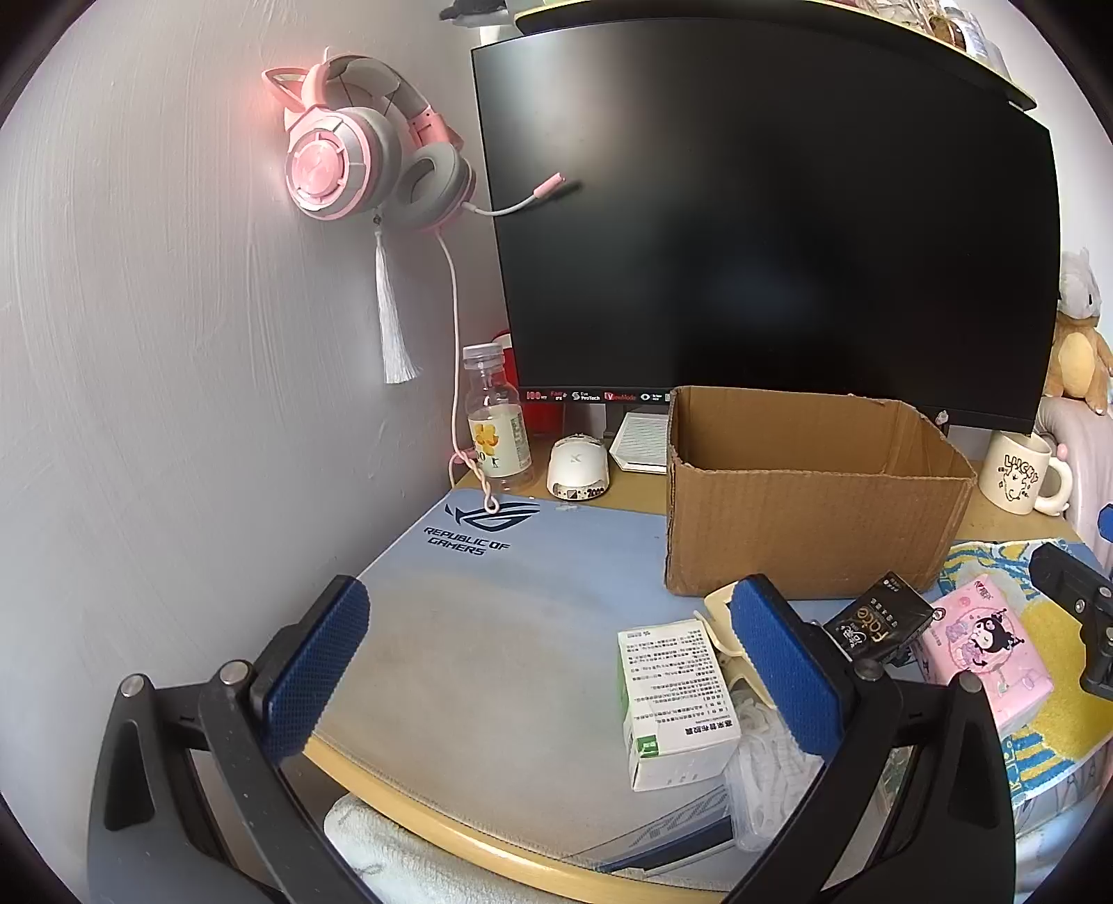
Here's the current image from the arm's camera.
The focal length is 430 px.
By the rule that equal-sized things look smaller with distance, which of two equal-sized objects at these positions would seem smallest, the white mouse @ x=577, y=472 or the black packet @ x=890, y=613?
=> The white mouse
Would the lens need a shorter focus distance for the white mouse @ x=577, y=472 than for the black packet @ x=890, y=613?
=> No
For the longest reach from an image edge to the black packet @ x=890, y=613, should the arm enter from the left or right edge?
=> Left
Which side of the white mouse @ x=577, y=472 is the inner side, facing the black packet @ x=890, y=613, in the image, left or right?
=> Right
